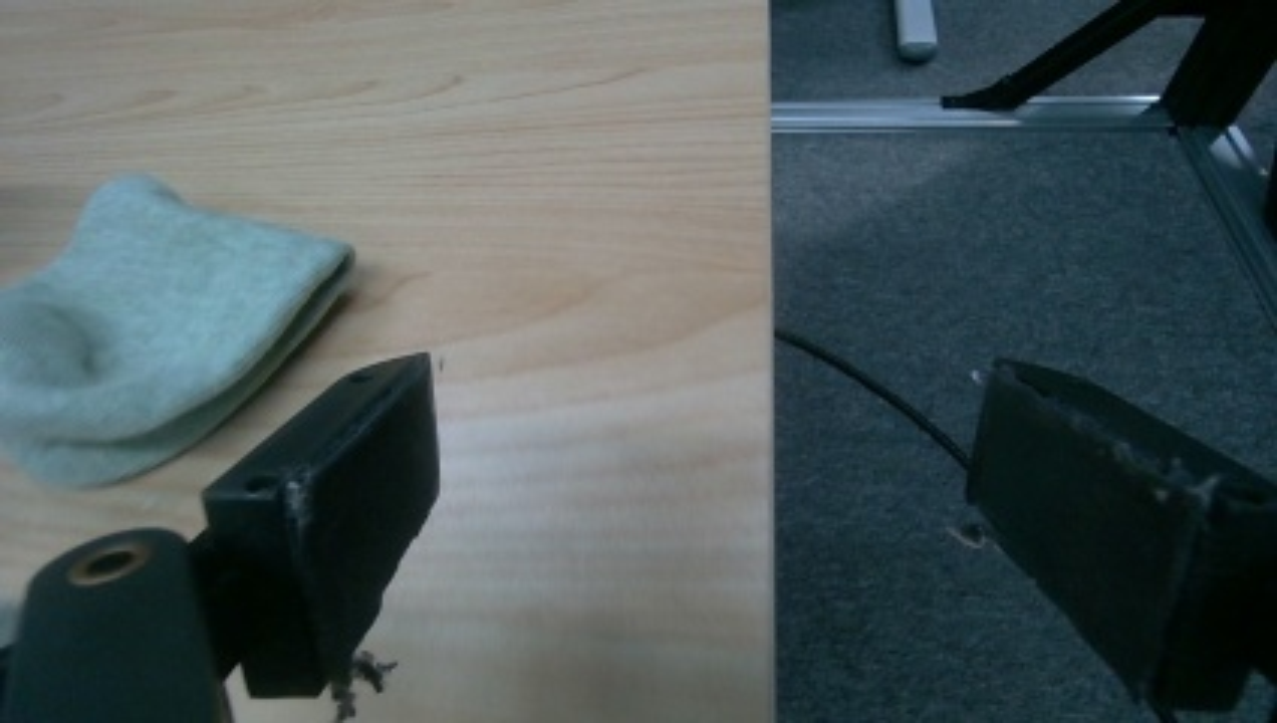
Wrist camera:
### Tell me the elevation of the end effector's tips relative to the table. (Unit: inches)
1.0in.

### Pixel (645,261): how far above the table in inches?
0.0in.

